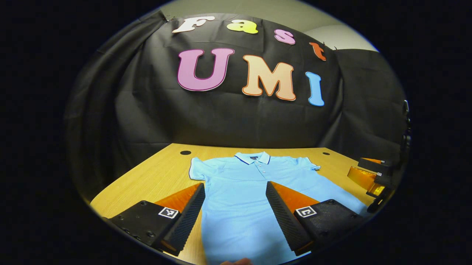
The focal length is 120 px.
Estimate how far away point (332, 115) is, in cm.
64.9
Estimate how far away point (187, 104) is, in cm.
56.2
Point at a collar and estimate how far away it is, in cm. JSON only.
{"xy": [245, 156], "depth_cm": 49.7}
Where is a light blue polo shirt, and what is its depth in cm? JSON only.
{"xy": [236, 216], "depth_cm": 18.0}
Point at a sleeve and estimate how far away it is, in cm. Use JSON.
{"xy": [204, 168], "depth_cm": 37.0}
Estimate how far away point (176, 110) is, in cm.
56.1
